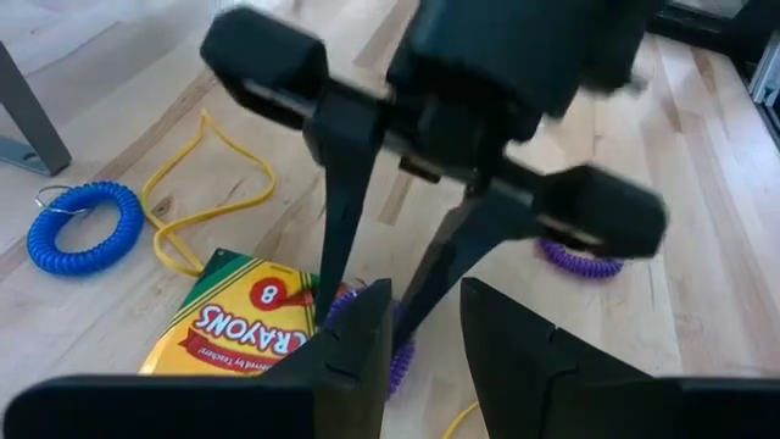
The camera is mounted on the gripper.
Prompt: In the frame, is the purple coil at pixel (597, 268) left or right of the gripper jaws?
Response: Right

Prompt: With respect to the picture, does the grey stand at pixel (42, 156) head down or up to reach the purple coil?
Response: Down

Prompt: Taking the grey stand at pixel (42, 156) as the fixed target, in which direction, right or left, must the purple coil travel within the frame?
Response: Left

Prompt: If the gripper travels 20 centimetres the way it's pointing, do its fingertips pass the point level with the purple coil?
Response: Yes

